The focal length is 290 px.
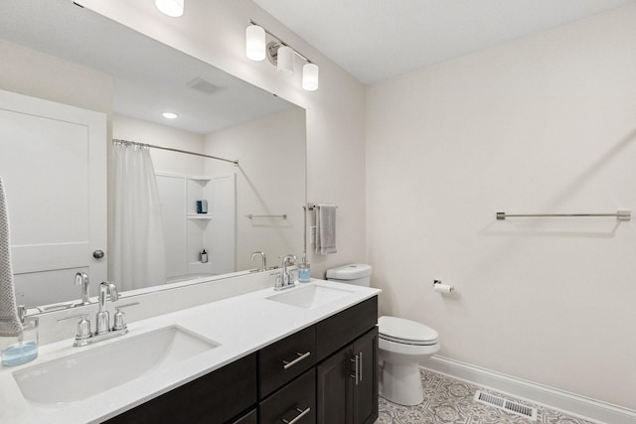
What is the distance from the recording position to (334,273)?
210cm

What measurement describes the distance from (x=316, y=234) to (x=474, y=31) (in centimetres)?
170

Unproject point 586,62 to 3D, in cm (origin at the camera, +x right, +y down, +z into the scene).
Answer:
(163, -91, 176)

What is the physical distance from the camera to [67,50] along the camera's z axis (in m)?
1.02

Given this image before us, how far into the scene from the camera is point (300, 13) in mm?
1726

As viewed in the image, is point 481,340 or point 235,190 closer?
point 235,190

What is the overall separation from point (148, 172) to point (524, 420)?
2.45 metres

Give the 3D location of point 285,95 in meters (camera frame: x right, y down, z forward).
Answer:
(-0.21, -0.74, 1.85)

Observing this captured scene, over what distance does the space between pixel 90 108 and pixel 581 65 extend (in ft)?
8.52

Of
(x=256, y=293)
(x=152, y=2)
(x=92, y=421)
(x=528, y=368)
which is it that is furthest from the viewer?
(x=528, y=368)

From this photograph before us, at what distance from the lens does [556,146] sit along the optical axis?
72.5 inches

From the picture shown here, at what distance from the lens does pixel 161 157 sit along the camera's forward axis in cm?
129

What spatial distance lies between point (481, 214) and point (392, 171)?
0.77 metres

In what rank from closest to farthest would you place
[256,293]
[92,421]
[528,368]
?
[92,421] < [256,293] < [528,368]

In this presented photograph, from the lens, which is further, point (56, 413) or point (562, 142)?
point (562, 142)

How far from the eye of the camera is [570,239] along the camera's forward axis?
5.89 feet

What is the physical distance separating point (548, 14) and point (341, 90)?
1.35 meters

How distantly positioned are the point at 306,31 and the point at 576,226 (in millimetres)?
2090

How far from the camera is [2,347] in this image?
84 cm

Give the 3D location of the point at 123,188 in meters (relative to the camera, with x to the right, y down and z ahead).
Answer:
(-0.78, -0.10, 1.16)

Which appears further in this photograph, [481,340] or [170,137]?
[481,340]

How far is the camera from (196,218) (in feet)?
4.60

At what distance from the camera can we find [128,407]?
0.64 meters
